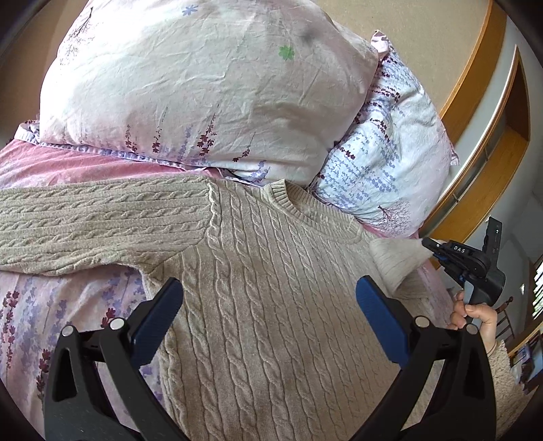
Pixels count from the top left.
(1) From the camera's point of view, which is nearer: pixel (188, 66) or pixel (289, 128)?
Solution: Pixel (188, 66).
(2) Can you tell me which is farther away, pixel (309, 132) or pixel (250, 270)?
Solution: Pixel (309, 132).
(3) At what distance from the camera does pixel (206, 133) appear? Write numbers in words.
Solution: Nine inches.
